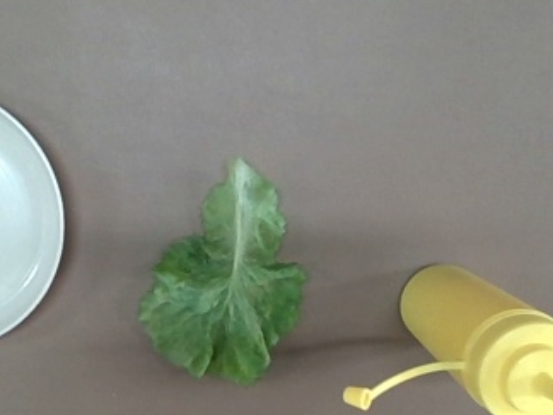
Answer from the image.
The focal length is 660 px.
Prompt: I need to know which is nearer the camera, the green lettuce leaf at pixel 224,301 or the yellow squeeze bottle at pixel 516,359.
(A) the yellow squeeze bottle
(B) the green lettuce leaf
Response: A

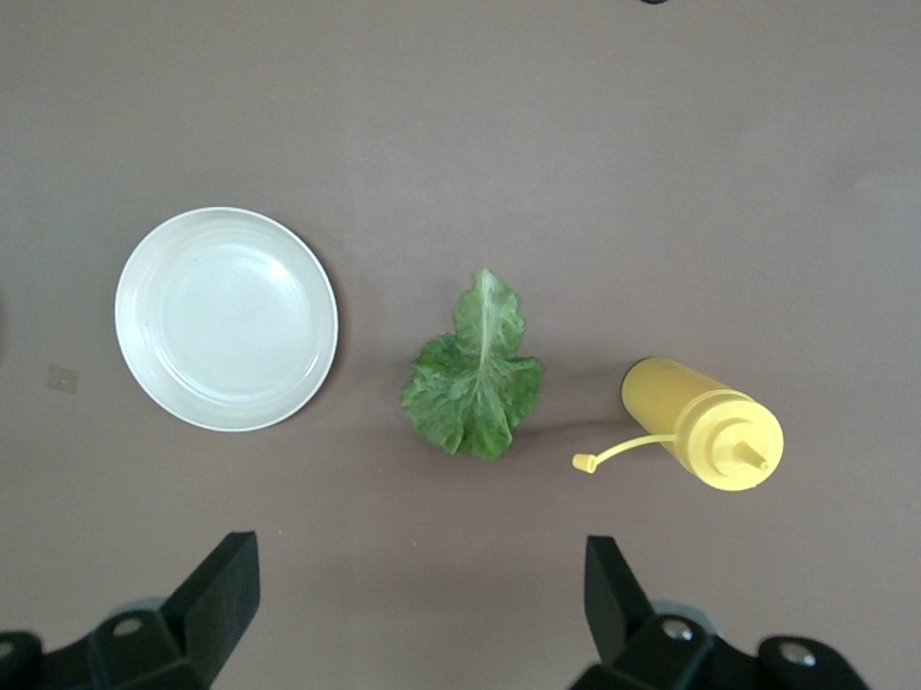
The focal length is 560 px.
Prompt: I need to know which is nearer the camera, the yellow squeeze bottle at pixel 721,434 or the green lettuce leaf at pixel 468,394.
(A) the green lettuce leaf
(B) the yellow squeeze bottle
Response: B

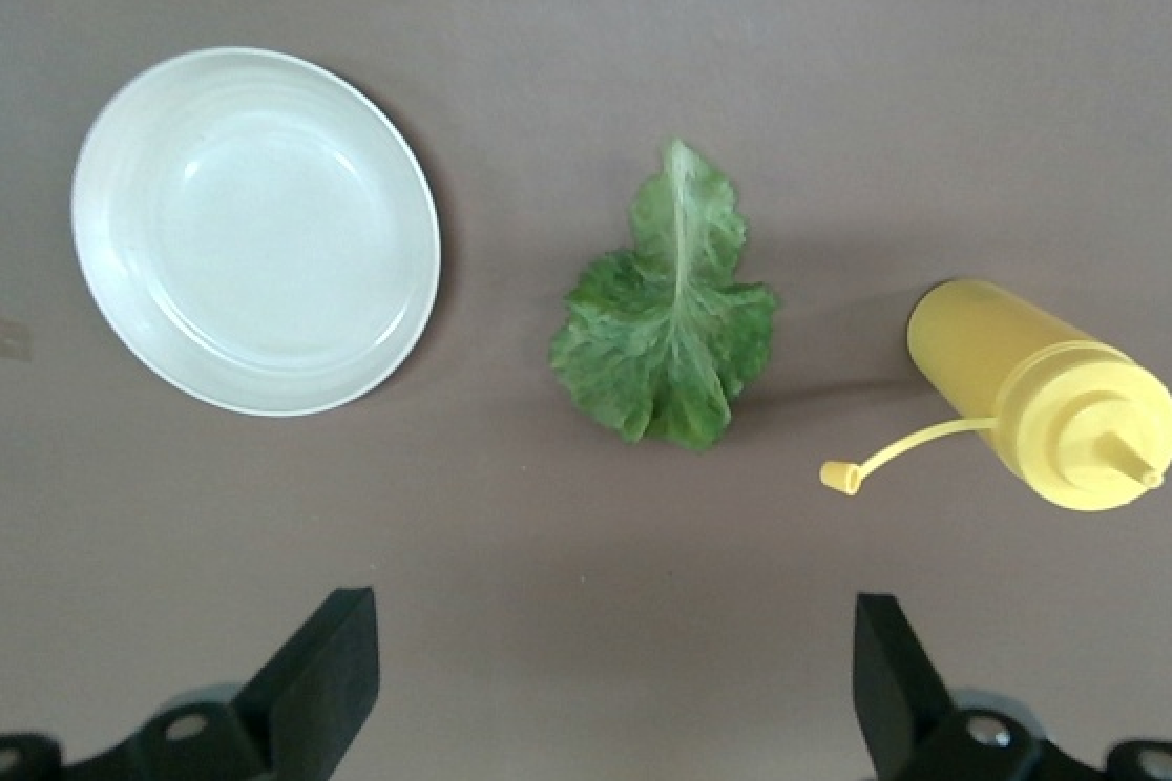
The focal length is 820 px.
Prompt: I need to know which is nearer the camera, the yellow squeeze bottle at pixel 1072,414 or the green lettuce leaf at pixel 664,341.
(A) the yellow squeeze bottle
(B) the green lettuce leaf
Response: A

